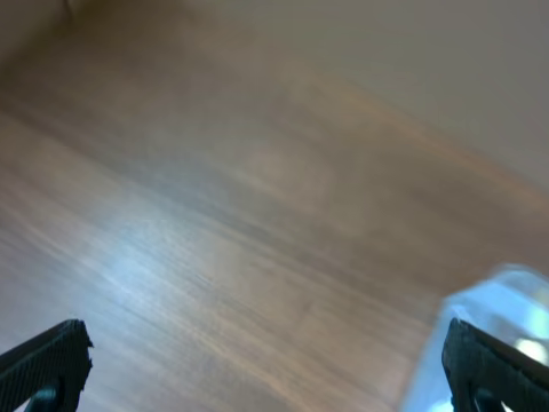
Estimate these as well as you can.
which is deeper the surface at column 358, row 132 or the surface at column 365, row 303
(a) the surface at column 365, row 303 (b) the surface at column 358, row 132
Answer: b
how far away is the surface at column 270, row 216 from the camera in this shot
(a) 90 centimeters (b) 415 centimeters (c) 194 centimeters (d) 42 centimeters
Answer: d
the surface at column 245, row 314 or the surface at column 100, row 50 nearer to camera
(a) the surface at column 100, row 50 (b) the surface at column 245, row 314
Answer: b
Tell me how far into the scene the surface at column 431, row 369 sits, measured from the camera.
(a) 81 centimeters (b) 364 centimeters (c) 38 centimeters (d) 171 centimeters
Answer: c
please estimate depth for the surface at column 477, row 269
(a) 86 centimeters (b) 43 centimeters
Answer: b
Estimate, in the real 3D scene, the distance from the surface at column 431, row 369 to the surface at column 100, row 50.
(a) 30 centimeters (b) 54 centimeters
Answer: b
Compute the norm of the vector from the surface at column 358, row 132 to the surface at column 365, row 303.
(a) 46 centimeters (b) 22 centimeters
Answer: b
